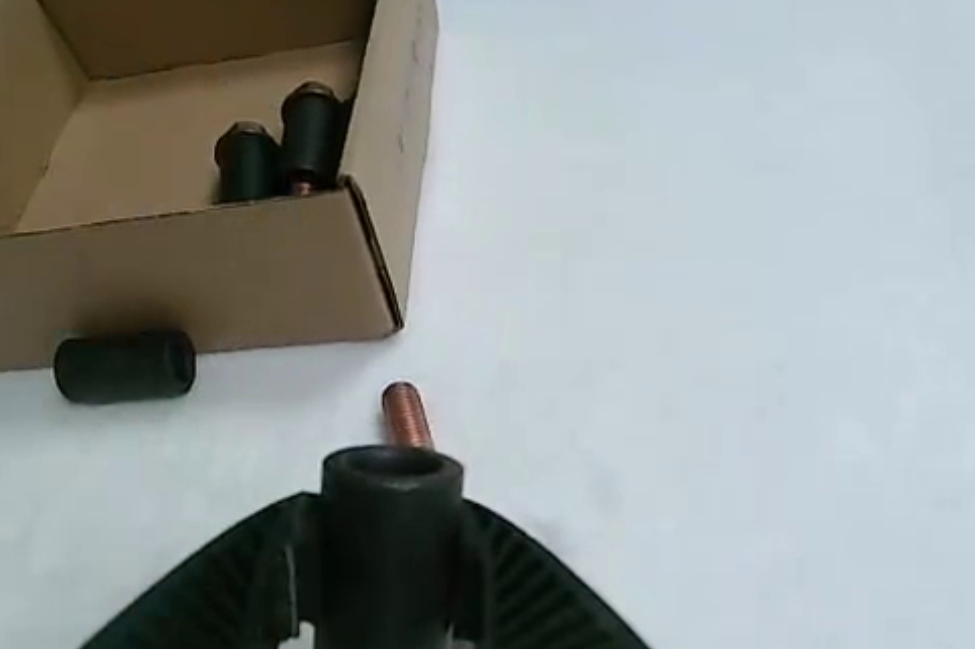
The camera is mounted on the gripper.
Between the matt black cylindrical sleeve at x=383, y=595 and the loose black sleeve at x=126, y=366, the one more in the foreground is the matt black cylindrical sleeve.
